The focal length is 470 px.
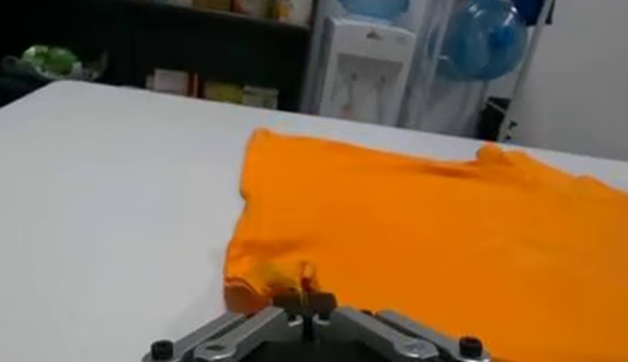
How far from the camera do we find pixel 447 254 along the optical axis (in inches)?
15.93

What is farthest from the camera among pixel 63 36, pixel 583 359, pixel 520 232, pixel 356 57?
pixel 63 36

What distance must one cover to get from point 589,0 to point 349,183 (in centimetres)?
199.2

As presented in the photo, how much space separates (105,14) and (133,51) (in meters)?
0.179

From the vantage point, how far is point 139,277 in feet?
0.988

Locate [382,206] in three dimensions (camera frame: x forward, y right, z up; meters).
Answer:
(0.473, 0.066, -0.025)

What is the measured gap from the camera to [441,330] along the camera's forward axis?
0.307 meters

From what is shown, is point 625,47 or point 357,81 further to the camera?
point 625,47

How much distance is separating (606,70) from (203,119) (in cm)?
208.5

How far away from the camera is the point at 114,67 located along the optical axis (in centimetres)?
195.9

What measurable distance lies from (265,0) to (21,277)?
5.656 ft

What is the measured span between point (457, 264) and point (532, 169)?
314 millimetres

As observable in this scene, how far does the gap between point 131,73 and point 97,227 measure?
5.948 feet

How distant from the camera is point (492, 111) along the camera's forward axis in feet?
6.528

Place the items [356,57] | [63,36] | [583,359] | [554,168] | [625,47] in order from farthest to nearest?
[625,47] → [63,36] → [356,57] → [554,168] → [583,359]

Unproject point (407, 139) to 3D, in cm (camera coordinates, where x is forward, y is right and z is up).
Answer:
(72.6, 14.0, 6.2)

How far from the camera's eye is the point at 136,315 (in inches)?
10.58

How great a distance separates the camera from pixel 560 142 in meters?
2.236

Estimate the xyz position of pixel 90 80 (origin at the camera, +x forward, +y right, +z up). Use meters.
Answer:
(1.806, -0.897, 0.403)

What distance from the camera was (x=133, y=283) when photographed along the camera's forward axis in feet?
0.970

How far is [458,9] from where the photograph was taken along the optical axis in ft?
5.696

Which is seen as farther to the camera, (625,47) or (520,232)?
(625,47)

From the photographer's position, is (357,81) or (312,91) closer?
(357,81)
